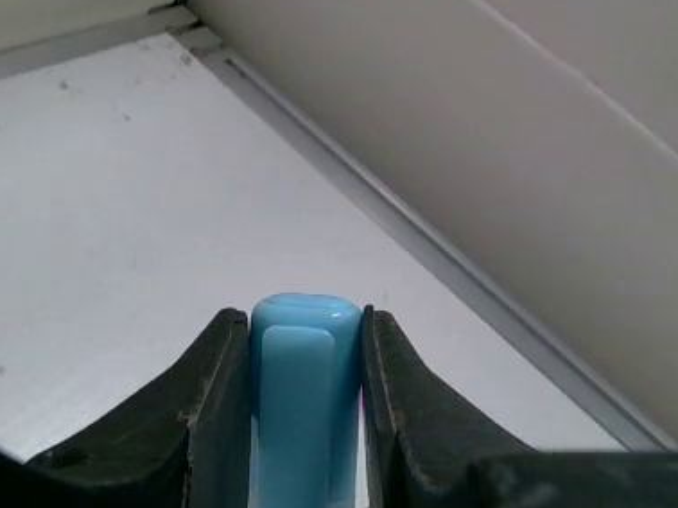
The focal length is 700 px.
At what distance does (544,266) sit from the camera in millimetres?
535

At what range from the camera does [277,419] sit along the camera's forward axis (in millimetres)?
131

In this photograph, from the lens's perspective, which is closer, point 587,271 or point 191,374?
point 191,374

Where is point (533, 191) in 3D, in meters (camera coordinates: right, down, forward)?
(0.143, -0.046, 0.513)

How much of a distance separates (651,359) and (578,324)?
0.058m

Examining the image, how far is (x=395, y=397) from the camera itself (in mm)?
95

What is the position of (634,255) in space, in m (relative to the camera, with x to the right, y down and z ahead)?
(0.208, 0.001, 0.493)

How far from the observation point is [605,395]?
522mm

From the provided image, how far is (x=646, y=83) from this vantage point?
441 mm

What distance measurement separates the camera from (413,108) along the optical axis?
0.537 m

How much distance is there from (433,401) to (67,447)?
0.045 m

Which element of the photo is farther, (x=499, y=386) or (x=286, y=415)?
(x=499, y=386)

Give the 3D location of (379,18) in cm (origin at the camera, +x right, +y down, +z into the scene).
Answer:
(3.0, -17.5, 52.2)

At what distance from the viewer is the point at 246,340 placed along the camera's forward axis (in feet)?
0.413

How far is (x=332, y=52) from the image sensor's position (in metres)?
0.556

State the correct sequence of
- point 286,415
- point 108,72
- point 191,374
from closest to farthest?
point 191,374 < point 286,415 < point 108,72

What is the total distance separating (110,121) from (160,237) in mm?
99

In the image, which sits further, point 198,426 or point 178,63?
point 178,63

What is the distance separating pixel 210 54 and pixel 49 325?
299 millimetres

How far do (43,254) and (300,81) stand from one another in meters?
0.280

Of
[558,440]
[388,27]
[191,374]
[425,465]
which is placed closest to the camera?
[425,465]

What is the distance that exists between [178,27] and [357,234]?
0.790ft

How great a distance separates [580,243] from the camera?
20.10 inches
